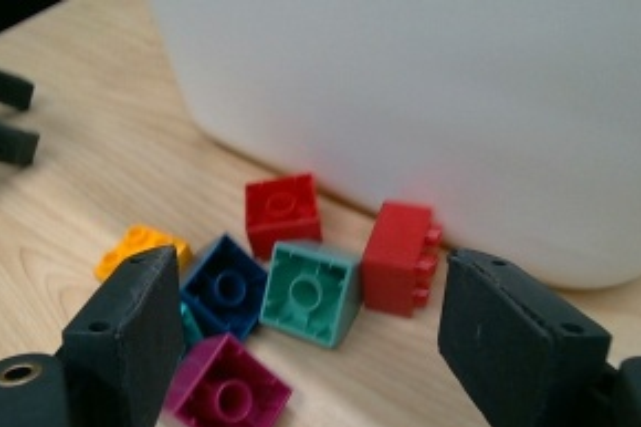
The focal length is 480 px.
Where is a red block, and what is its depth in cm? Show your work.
Position in the image: (398, 257)
Edge pixels: (389, 312), (411, 204)
Span in pixels = sqrt((411 - 389)^2 + (312 - 204)^2) = 110 px
Physical span: about 4.2 cm
Depth = focal length * physical span / span in pixels = 480 * 4.2 / 110 = 18.3 cm
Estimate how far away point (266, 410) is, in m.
0.164
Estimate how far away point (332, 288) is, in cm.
18.3
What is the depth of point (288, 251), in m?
0.180
